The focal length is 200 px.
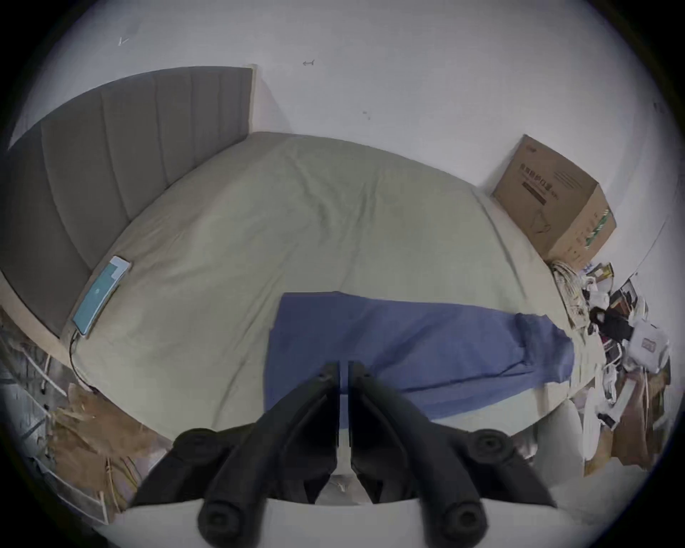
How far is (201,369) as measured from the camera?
0.185m

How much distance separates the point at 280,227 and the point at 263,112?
2.916 ft

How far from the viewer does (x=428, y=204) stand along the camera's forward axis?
57.7 centimetres

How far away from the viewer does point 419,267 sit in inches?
14.81

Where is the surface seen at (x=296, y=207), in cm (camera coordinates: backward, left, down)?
(-41.6, 10.0, -14.7)

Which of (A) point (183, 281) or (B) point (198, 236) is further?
(B) point (198, 236)

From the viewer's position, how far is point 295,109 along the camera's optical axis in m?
0.771

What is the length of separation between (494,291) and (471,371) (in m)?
0.238

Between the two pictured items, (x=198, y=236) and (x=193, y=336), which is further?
(x=198, y=236)

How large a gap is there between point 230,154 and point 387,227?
630mm

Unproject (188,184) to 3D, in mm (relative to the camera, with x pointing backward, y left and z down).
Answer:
(-420, 430, -251)

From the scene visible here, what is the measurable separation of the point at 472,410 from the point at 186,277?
0.474m

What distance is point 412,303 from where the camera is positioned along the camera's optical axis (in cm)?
31.3

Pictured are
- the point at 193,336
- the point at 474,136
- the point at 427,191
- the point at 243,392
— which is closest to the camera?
the point at 243,392

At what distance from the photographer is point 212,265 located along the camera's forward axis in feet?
0.917

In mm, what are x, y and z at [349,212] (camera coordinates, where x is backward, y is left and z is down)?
(-444, -15, -142)

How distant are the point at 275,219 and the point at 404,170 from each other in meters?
0.636

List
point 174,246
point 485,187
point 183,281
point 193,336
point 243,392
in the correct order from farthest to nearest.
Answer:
point 485,187
point 174,246
point 183,281
point 193,336
point 243,392

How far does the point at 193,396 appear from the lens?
0.162m

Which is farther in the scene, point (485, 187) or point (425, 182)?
point (485, 187)

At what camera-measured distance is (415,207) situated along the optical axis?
1.767 feet

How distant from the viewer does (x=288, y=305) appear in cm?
26.7

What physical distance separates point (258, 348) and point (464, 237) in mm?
563
